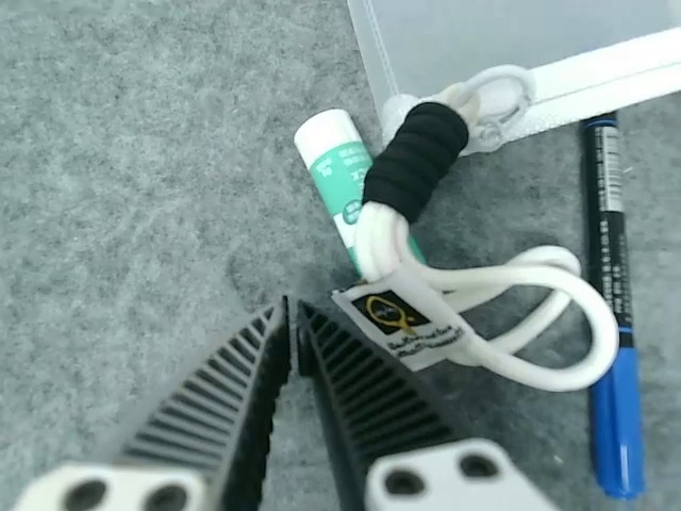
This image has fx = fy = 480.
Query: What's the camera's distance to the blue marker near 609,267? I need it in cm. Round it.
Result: Roughly 14 cm.
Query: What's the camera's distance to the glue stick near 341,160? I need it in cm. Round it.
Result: Roughly 14 cm.
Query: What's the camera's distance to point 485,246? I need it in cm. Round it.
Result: Roughly 14 cm.
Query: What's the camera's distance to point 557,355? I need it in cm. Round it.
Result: Roughly 14 cm.
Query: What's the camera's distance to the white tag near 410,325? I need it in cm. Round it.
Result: Roughly 12 cm.
